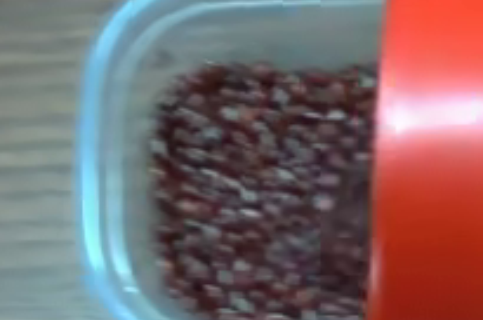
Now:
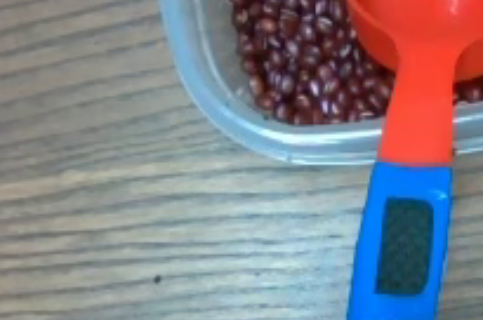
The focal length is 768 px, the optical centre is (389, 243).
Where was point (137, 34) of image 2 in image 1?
[48, 180]
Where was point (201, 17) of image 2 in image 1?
[115, 201]
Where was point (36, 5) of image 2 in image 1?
out of view
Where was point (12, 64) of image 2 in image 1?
out of view
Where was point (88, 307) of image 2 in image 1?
out of view
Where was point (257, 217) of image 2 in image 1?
out of view
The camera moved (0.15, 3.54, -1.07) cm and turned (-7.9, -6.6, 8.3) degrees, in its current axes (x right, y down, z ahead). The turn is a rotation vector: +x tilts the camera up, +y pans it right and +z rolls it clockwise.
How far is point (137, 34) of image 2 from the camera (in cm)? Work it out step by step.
Match in image 1: (48, 180)
Lens distortion: small
Without the rotation = (48, 180) rotated by (7.9, 6.6, -8.3) degrees = (132, 120)
Parallax in y = 120 - 34 = 86 px
Pixels from centre = 120 - 243 = -123 px
Depth = (focal length · move down - pixels from centre · move ahead) / parallax = (768 · 3.54 - (-123) · (-1.07)) / 86 = (2718.72 - 131.61) / 86 = 2587.11 / 86 = 30.1 cm
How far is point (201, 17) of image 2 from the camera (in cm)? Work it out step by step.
Match in image 1: (115, 201)
Lens distortion: small
Without the rotation = (115, 201) rotated by (7.9, 6.6, -8.3) degrees = (197, 130)
Parallax in y = 130 - 17 = 113 px
Pixels from centre = 130 - 243 = -113 px
Depth = (focal length · move down - pixels from centre · move ahead) / parallax = (768 · 3.54 - (-113) · (-1.07)) / 113 = (2718.72 - 120.91) / 113 = 2597.81 / 113 = 23.0 cm
